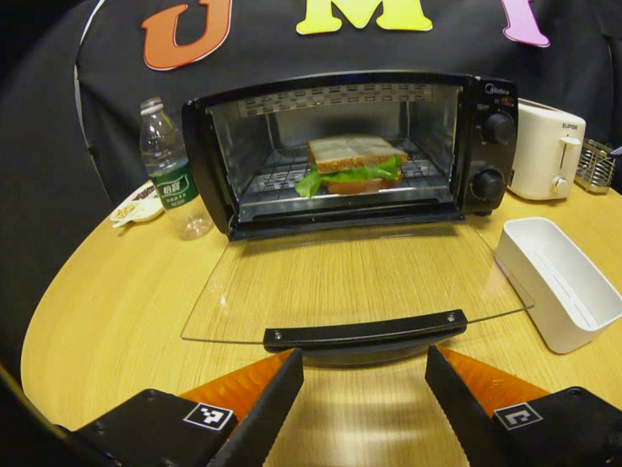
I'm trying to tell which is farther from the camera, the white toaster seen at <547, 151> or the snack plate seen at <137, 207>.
The snack plate is further away.
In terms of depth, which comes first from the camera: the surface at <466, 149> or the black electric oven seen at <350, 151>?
Closer: the surface at <466, 149>
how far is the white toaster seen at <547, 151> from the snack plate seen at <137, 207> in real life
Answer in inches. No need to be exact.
That's roughly 27 inches.
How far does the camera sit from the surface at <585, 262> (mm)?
The surface at <585, 262> sits about 140 millimetres away.
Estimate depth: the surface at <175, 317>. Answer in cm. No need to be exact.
Around 24 centimetres.
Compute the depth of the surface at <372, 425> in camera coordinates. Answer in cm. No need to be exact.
It's roughly 13 centimetres from the lens.
